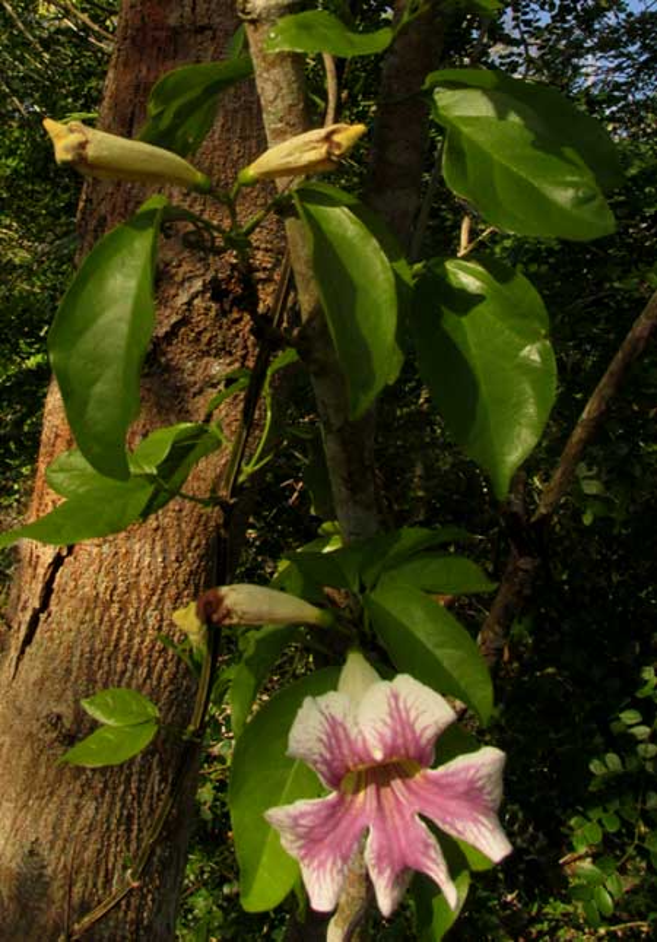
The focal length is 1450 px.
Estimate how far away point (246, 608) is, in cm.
47.1
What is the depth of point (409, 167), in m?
0.620
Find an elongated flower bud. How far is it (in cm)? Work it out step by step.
Location: (120, 158)
Endpoints: (45, 129), (210, 184)
Size in pixels = √((210 − 45)² + (184 − 129)²) = 174 px
Physical size ≈ 5.4 cm
Distance from the camera = focal length × physical size / size in pixels = 1450 × 5.4 / 174 = 45.0 cm
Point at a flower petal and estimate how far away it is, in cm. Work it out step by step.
Location: (402, 850)
Endpoints: (384, 789), (451, 907)
Size in pixels = √((451 − 384)² + (907 − 789)²) = 136 px
Physical size ≈ 4.3 cm
Distance from the camera = focal length × physical size / size in pixels = 1450 × 4.3 / 136 = 45.8 cm
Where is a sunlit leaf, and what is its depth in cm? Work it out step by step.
Location: (486, 361)
Endpoints: (463, 259), (504, 492)
Size in pixels = √((504 − 463)² + (492 − 259)²) = 237 px
Physical size ≈ 7.7 cm
Distance from the camera = focal length × physical size / size in pixels = 1450 × 7.7 / 237 = 47.1 cm
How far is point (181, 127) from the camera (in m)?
0.512
